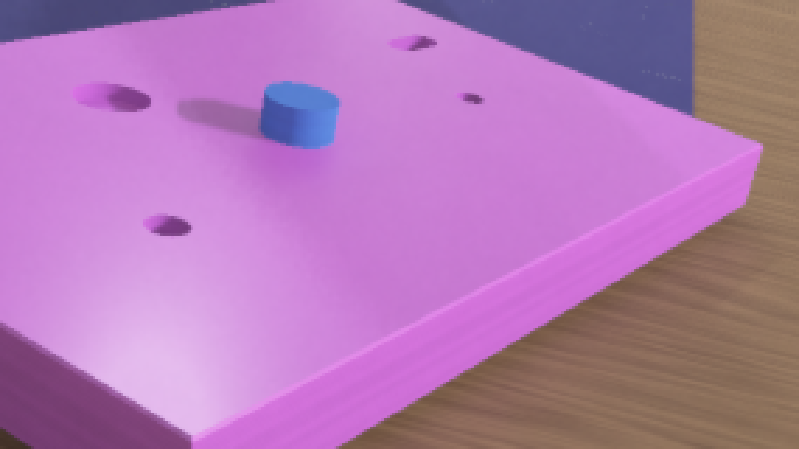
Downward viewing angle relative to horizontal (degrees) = 24°
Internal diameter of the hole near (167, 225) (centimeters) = 0.7 centimetres
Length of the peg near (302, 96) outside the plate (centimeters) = 0.7 centimetres
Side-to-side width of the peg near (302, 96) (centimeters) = 1.4 centimetres
